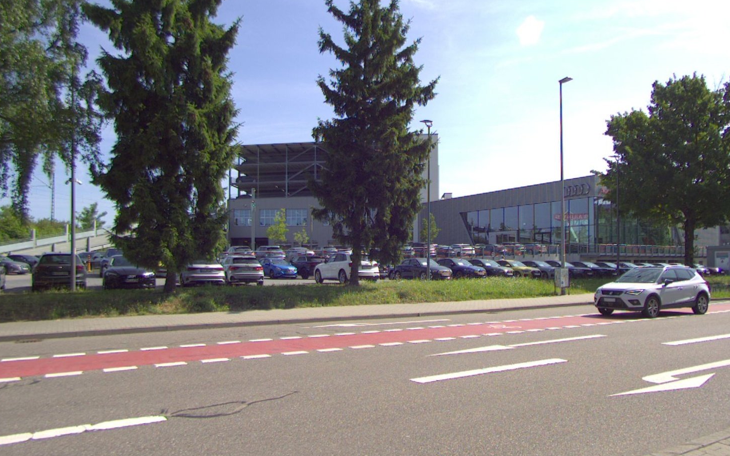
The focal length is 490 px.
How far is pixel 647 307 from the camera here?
56.5 ft

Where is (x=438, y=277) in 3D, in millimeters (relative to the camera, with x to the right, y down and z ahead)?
(3768, 2428, 25206)

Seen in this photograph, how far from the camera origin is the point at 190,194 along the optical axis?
652 inches

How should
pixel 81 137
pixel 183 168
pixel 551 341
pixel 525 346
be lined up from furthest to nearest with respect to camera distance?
pixel 183 168 → pixel 81 137 → pixel 551 341 → pixel 525 346

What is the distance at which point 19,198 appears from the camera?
13459 mm

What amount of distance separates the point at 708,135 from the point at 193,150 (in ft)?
98.9

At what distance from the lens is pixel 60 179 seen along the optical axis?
58.5ft

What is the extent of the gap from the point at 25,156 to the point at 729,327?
18.0 metres

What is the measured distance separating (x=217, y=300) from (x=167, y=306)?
1.74 meters

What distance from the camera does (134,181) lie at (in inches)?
567

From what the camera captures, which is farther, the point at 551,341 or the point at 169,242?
the point at 169,242

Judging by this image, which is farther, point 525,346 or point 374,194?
point 374,194

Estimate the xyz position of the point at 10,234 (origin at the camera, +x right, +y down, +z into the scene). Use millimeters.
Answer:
(-43847, 770, 60254)

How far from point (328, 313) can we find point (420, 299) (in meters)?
5.57

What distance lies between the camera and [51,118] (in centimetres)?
1336

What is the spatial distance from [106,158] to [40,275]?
5836mm

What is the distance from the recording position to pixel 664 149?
31.3 meters

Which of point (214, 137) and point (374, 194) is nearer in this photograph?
point (214, 137)

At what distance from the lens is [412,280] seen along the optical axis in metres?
21.8

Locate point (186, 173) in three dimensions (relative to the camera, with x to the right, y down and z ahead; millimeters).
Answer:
(-5503, -1599, 15177)

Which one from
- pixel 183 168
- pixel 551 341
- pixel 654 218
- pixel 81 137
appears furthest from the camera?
pixel 654 218

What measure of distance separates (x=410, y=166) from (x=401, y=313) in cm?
787

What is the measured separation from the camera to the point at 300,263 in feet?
115
